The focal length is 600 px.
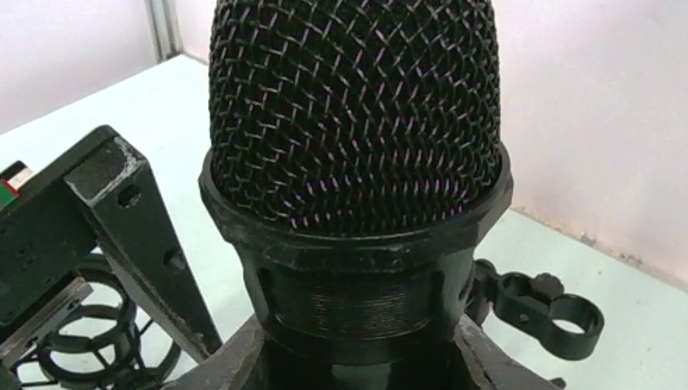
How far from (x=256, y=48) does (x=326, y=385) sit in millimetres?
57

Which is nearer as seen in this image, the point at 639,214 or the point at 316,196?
the point at 316,196

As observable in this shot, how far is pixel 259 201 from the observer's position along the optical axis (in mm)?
85

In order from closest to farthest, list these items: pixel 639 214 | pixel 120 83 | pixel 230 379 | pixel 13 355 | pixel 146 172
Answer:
pixel 230 379 < pixel 146 172 < pixel 13 355 < pixel 639 214 < pixel 120 83

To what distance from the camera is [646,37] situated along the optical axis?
1.693 feet

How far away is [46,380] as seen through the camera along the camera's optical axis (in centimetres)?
31.1

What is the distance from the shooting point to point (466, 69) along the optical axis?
81mm

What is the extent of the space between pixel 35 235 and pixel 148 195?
0.033 meters

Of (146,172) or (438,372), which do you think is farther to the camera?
(146,172)

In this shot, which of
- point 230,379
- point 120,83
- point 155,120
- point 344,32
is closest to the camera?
point 344,32

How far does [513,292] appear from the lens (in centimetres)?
30.9

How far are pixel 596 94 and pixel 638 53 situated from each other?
0.054 meters

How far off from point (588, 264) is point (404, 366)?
1.811ft

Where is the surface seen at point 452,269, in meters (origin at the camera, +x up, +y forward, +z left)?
(-0.011, 0.090, -0.016)

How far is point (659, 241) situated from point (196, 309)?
0.536 m

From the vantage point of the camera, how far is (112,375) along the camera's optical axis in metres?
0.297

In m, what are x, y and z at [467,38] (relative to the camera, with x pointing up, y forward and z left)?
(0.020, 0.079, -0.016)

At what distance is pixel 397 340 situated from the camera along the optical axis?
0.095m

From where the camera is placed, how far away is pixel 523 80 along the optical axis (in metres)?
0.608

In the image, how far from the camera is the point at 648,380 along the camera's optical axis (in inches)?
19.23

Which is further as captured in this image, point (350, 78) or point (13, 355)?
point (13, 355)

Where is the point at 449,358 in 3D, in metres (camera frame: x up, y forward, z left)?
(-0.030, 0.109, -0.020)

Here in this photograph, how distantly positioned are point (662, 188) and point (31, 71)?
2.493ft
